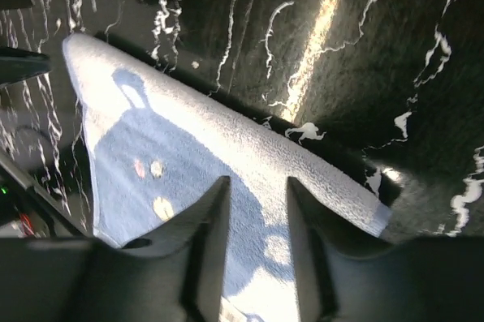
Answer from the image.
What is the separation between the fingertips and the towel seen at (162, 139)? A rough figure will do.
4 inches
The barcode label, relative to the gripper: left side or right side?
left
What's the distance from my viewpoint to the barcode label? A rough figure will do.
10 inches
